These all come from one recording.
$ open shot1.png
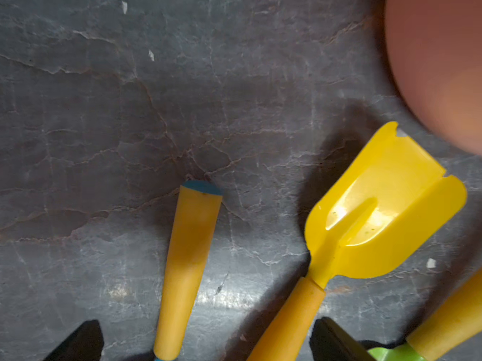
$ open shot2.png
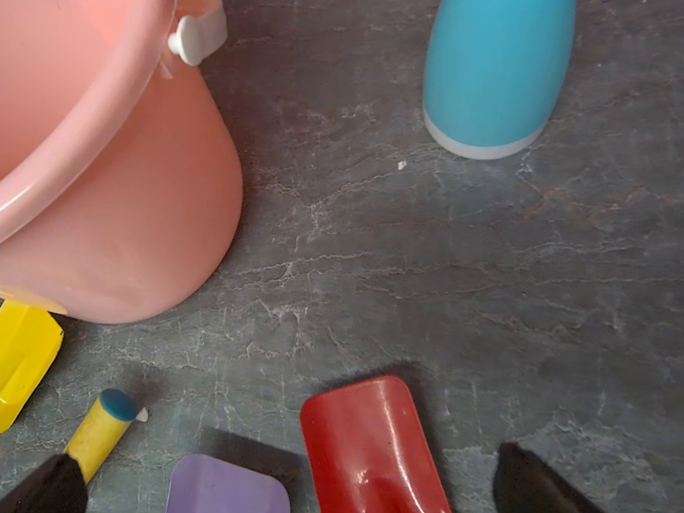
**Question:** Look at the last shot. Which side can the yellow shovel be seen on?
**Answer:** left

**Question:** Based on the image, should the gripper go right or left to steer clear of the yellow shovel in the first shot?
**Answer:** left

